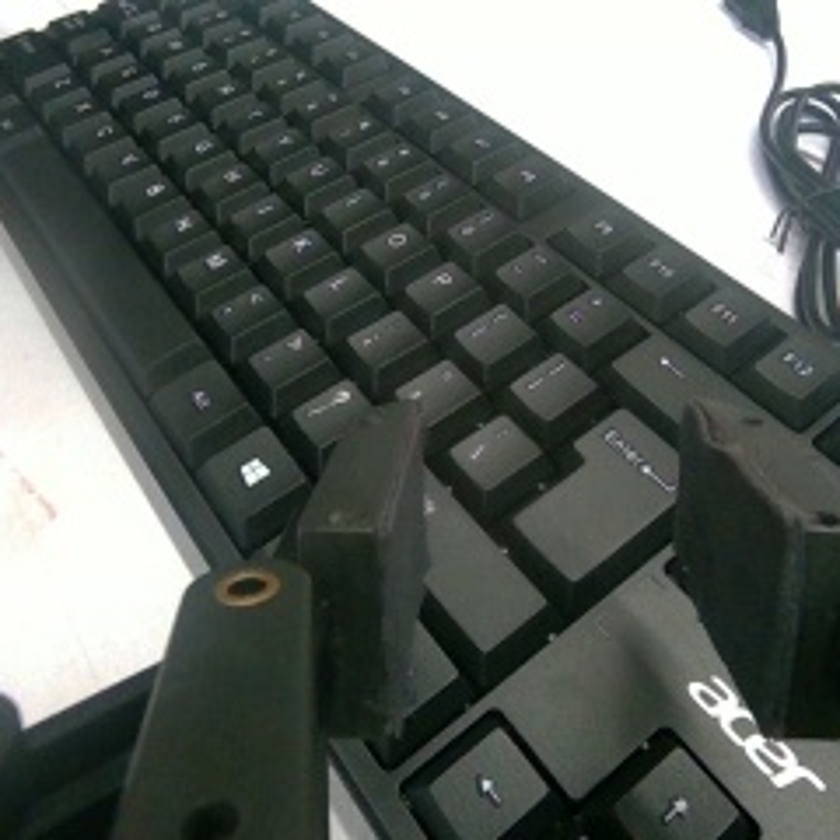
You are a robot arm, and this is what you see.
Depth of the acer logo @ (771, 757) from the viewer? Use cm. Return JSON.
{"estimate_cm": 11.5}

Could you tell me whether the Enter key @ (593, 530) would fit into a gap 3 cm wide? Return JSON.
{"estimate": true}

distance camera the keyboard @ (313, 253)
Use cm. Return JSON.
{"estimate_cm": 18.2}

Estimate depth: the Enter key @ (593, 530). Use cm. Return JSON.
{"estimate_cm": 13.5}

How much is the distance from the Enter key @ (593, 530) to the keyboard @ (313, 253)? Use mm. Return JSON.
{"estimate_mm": 97}

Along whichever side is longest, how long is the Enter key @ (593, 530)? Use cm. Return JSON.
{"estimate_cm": 3.6}

